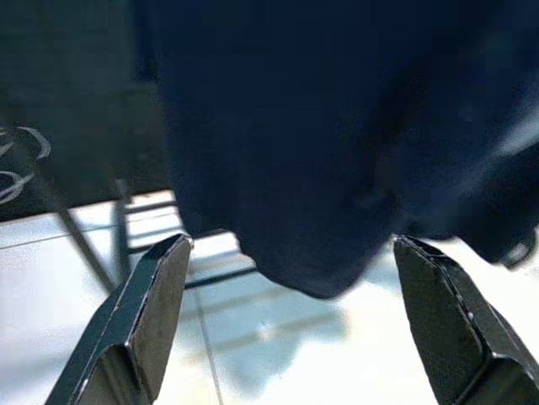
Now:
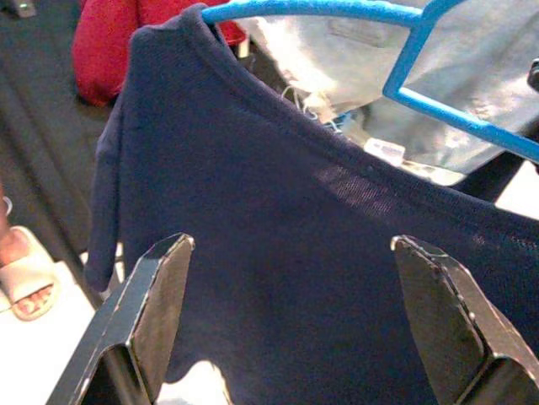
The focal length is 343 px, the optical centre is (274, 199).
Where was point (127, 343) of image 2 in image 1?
on the gripper
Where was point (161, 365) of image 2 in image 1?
on the gripper
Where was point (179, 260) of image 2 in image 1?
on the gripper
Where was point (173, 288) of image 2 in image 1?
on the gripper
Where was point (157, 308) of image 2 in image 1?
on the gripper
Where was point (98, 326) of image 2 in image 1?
on the gripper
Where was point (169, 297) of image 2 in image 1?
on the gripper
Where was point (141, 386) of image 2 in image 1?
on the gripper
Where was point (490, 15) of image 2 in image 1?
out of view
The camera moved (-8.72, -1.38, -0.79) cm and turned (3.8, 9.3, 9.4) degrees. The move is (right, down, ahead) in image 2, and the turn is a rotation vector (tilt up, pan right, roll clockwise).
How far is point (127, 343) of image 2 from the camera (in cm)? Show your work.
In image 1: it moves with the camera, so can't triangulate
Depth by eye: about 6.5 cm
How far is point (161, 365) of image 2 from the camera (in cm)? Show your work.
In image 1: it moves with the camera, so can't triangulate
Depth by eye: about 7.8 cm
